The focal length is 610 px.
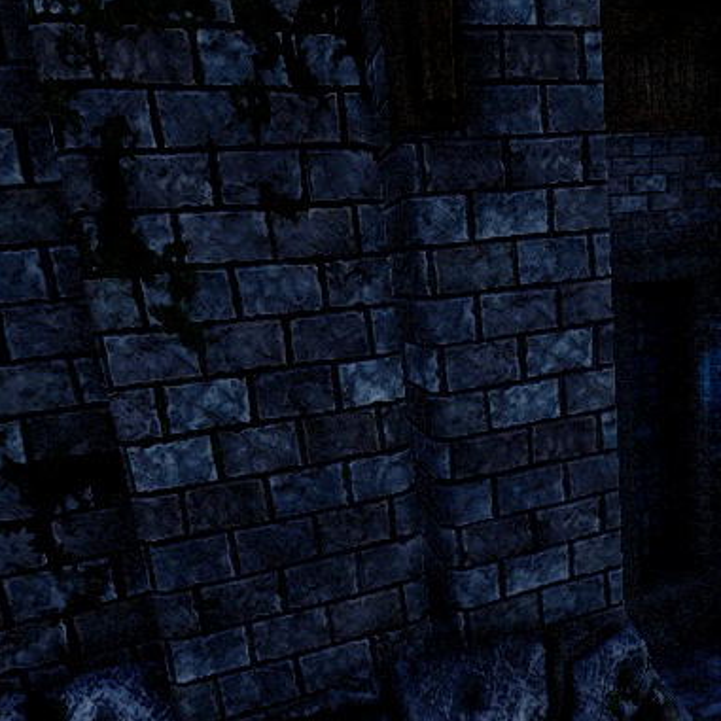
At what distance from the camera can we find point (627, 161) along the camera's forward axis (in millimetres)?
5830

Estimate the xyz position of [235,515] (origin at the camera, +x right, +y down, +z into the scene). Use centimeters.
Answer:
(-43, 56, 224)

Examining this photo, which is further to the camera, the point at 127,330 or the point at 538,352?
the point at 538,352

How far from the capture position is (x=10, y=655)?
2450 millimetres

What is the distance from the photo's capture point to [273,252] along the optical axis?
215 cm

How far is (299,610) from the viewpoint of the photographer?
7.61 ft

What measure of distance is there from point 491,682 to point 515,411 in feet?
3.70

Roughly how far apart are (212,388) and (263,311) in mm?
317

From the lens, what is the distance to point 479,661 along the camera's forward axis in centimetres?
244

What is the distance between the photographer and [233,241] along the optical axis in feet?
6.97

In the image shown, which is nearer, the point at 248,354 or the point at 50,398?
the point at 248,354

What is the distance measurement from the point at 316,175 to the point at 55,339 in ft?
3.61

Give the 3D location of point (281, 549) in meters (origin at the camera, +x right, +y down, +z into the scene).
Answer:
(-0.28, 0.71, 2.28)

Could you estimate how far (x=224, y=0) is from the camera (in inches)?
80.2

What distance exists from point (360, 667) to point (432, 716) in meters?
0.34

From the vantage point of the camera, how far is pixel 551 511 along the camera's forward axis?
8.09 ft

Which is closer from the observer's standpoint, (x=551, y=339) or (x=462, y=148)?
(x=462, y=148)

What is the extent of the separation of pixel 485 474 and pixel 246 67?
1.67 meters

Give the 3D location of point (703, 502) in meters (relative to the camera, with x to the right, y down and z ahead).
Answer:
(3.95, 1.64, 6.40)

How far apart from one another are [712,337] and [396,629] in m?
5.56

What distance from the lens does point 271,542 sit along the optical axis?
7.45 ft
